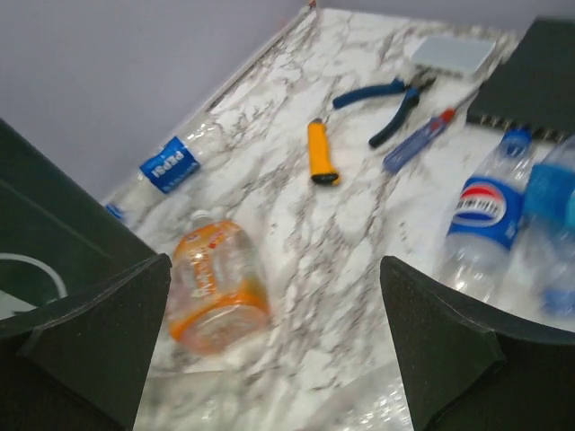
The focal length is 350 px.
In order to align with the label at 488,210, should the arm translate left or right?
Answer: right
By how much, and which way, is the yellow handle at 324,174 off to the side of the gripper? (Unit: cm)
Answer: 5.3 centimetres to the right
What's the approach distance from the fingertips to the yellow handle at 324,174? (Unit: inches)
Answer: approx. 10.5 inches
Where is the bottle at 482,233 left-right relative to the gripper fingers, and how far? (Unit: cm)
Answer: 18.9 centimetres to the right
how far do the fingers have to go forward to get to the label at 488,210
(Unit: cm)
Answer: approx. 14.6 centimetres
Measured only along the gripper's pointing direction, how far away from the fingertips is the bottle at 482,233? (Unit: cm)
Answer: approx. 12.1 centimetres
